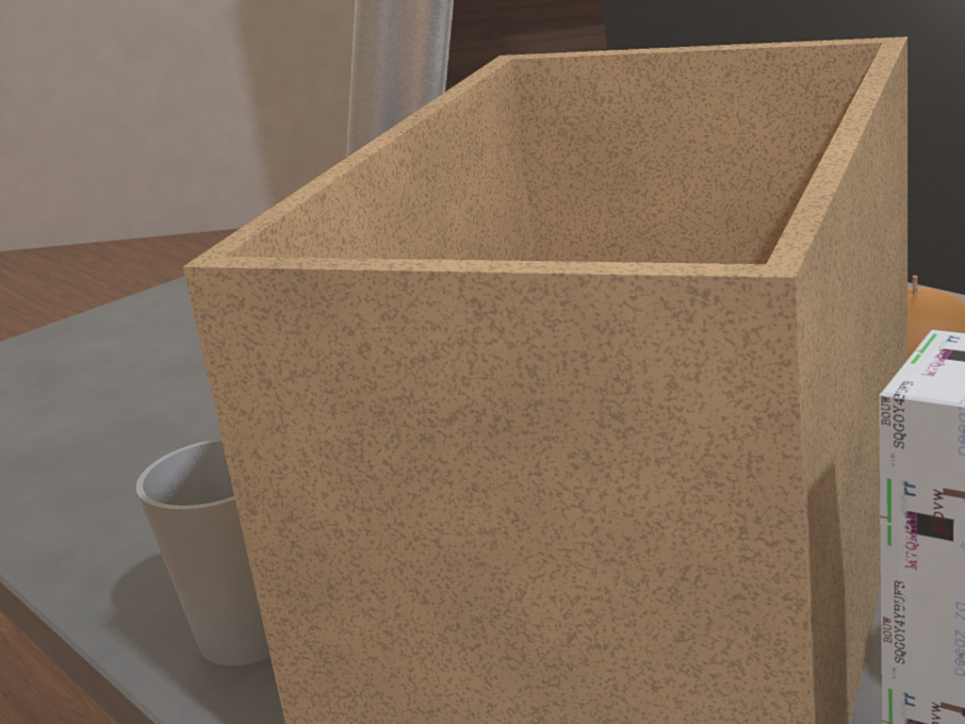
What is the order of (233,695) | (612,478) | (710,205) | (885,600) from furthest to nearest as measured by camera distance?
(710,205), (233,695), (612,478), (885,600)

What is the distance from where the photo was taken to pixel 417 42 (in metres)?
0.768

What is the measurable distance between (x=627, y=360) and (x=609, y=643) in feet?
0.344

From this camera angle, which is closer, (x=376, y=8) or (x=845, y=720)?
(x=845, y=720)

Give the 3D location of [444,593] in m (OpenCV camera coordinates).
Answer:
(-0.013, 0.079, 0.474)

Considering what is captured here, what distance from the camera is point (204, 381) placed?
0.932 m

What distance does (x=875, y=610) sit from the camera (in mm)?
603

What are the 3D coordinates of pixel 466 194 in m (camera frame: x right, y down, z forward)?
(-0.008, -0.078, 0.648)

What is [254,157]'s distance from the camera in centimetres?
326.8

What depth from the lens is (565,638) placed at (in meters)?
0.463

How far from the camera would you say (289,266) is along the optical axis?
44.3cm

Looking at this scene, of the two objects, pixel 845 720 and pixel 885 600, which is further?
pixel 845 720

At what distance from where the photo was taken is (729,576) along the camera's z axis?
429 millimetres

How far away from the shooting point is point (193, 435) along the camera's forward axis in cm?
85.6

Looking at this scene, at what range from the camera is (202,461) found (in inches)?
25.19

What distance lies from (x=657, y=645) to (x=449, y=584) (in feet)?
0.240

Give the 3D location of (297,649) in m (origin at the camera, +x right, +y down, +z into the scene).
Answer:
(-0.069, 0.106, 0.512)

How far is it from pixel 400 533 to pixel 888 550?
0.532 ft

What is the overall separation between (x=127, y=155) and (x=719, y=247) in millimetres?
2800

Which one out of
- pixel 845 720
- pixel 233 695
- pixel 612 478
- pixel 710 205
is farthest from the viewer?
pixel 710 205

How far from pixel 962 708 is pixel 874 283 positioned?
19.8 cm

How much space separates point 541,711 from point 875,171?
0.798ft

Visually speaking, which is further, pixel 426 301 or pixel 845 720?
pixel 845 720
